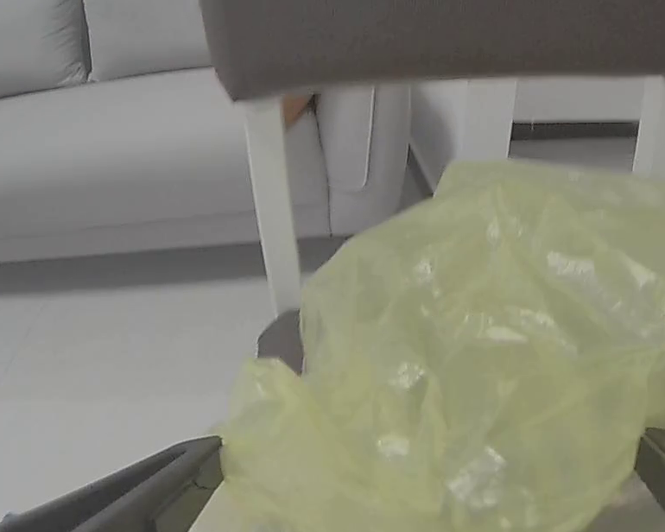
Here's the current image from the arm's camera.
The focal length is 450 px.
Please tell me whether pixel (195, 202) or pixel (91, 29) is farther from the camera.
=> Pixel (91, 29).
Work out how far pixel (91, 303) is from the camera's viewpoint.
=> 108.9 centimeters.
how far apart pixel (48, 334) and pixel (271, 82)
=> 102.3 centimeters.
Tell me the distance from the viewpoint to pixel (318, 59).
=> 24.9 centimeters.
I'm checking: pixel (271, 82) further than 40 centimeters from the camera?
=> No.
In three-dimensional space, how far apart are pixel (91, 303) and pixel (318, 59)?
=> 105.4 centimeters.
